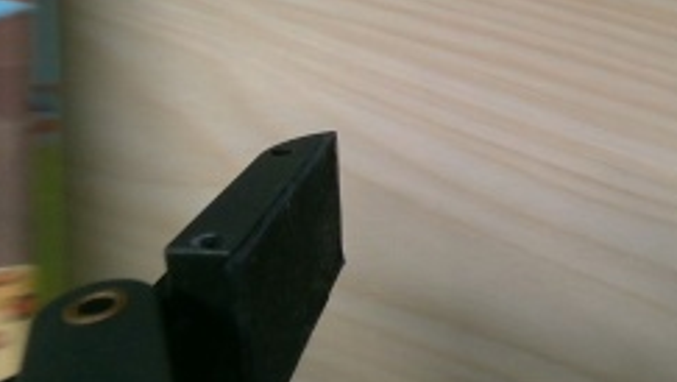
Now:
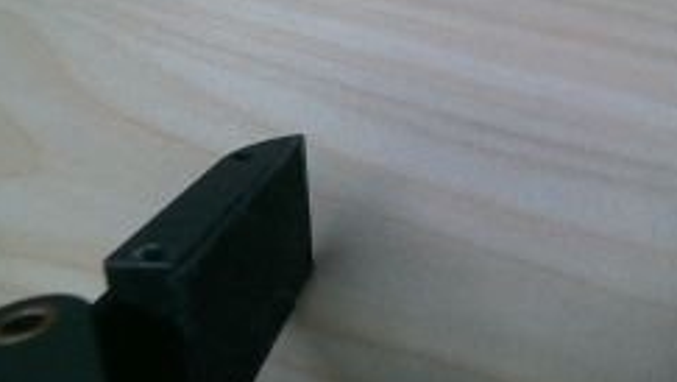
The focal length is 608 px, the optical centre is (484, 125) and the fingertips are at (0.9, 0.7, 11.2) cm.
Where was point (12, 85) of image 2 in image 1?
[214, 113]
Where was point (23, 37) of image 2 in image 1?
[221, 76]
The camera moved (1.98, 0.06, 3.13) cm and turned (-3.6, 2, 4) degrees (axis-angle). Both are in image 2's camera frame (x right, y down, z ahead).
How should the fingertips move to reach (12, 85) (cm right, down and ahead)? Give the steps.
Same point in image 1: (214, 113)
Lens distortion: small
Without the rotation = (214, 113) rotated by (3.6, -2, -4) degrees = (186, 94)
Disparity in x = 186 - 12 = 174 px
Pixels from centre = 186 - 484 = -298 px
Depth = (focal length * move right - pixels from centre * move ahead) / disparity = (608 * 1.98 - (-298) * 3.13) / 174 = (1203.84 - (-932.74)) / 174 = 2136.58 / 174 = 12.3 cm
Right of the camera = (x - centre x) * depth / focal length = (12 - 484) * 12.3 / 608 = -9.5 cm
Down from the camera = (y - centre y) * depth / focal length = (85 - 125) * 12.3 / 608 = -0.8 cm
Offset = (right, down, depth) - fingertips = (-9.5, -0.8, 12.3) - (0.9, 0.7, 11.2) = (-10.4, -1.5, 1.1) cm
Would closing now pinch that exact spot? no
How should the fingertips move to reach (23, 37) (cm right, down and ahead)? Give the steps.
Same point in image 1: (221, 76)
Lens distortion: small
Without the rotation = (221, 76) rotated by (3.6, -2, -4) degrees = (189, 56)
Disparity in x = 189 - 23 = 166 px
Pixels from centre = 189 - 484 = -295 px
Depth = (focal length * move right - pixels from centre * move ahead) / disparity = (608 * 1.98 - (-295) * 3.13) / 166 = (1203.84 - (-923.35)) / 166 = 2127.19 / 166 = 12.8 cm
Right of the camera = (x - centre x) * depth / focal length = (23 - 484) * 12.8 / 608 = -9.7 cm
Down from the camera = (y - centre y) * depth / focal length = (37 - 125) * 12.8 / 608 = -1.9 cm
Offset = (right, down, depth) - fingertips = (-9.7, -1.9, 12.8) - (0.9, 0.7, 11.2) = (-10.6, -2.6, 1.6) cm
Would closing now pinch that exact spot? no
